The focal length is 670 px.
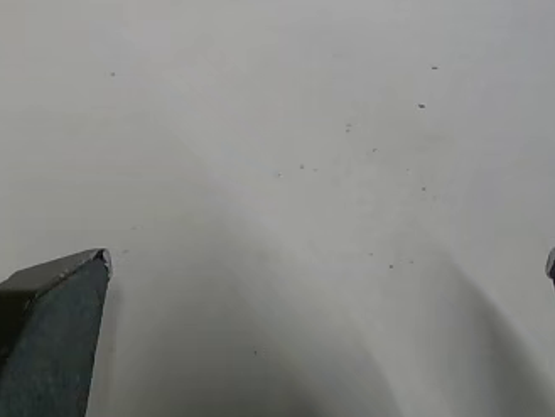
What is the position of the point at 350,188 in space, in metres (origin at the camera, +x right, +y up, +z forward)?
(0.016, 0.004, 0.148)

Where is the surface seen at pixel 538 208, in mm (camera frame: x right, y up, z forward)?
(59, 0, 150)

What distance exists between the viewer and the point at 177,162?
5.83 inches

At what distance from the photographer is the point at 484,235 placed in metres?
0.142

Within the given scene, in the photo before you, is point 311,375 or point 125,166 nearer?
point 311,375

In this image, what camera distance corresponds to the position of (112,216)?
135mm

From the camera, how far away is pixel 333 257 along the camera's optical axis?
13.5 cm

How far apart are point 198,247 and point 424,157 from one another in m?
0.059

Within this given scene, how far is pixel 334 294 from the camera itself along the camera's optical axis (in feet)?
0.421

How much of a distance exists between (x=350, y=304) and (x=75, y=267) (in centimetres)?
5.6

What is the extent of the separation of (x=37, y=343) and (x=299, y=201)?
0.079m

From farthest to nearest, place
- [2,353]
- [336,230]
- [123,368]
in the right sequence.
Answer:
[336,230] → [123,368] → [2,353]

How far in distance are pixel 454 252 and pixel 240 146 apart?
0.053m

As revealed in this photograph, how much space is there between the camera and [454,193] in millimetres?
150

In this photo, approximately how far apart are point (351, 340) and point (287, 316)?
0.041 feet

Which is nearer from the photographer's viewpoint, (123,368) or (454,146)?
(123,368)

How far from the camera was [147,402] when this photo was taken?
109 mm

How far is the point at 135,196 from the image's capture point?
140 millimetres

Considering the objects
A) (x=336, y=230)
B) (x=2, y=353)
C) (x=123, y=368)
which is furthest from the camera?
(x=336, y=230)

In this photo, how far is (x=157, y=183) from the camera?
0.470 ft

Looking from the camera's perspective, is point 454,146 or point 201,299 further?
point 454,146

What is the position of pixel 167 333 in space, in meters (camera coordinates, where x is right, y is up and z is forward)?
(-0.020, -0.022, 0.118)
